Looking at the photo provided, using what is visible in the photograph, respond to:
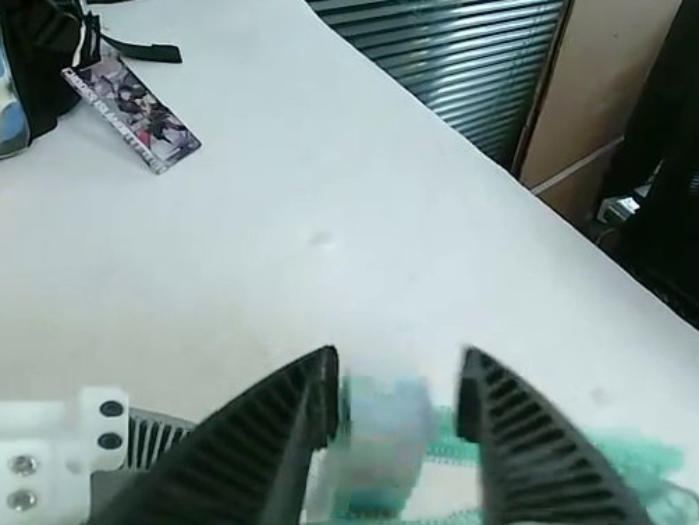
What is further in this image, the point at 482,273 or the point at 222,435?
the point at 482,273

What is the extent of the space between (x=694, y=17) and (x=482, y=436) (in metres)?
1.62

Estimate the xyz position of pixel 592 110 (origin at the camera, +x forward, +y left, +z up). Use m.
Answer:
(1.424, -0.560, 0.350)

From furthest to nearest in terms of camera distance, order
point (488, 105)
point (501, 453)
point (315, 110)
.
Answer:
point (488, 105) > point (315, 110) > point (501, 453)

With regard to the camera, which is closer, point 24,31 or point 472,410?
point 472,410

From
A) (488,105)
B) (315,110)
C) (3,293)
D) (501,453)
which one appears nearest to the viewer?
(501,453)

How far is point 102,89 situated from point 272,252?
19.4cm

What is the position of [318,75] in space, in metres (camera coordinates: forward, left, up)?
(0.647, 0.032, 0.191)

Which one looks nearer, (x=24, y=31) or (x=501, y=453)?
(x=501, y=453)

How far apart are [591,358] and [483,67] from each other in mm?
904

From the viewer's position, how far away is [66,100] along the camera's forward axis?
51.6 centimetres

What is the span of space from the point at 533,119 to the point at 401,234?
2.892 ft

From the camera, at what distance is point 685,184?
640mm

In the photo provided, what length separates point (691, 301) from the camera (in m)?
0.67

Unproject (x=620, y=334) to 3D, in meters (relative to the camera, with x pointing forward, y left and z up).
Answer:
(0.475, -0.209, -0.056)

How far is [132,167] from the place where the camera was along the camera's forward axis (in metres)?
0.51

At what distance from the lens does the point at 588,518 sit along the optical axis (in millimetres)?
84

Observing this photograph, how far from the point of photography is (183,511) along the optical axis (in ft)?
0.30

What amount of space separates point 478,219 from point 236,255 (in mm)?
211

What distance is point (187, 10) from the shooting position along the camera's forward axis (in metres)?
0.69

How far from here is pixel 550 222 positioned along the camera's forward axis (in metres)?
0.55

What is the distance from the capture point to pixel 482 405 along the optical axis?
0.368 feet

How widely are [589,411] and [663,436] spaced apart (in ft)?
0.17
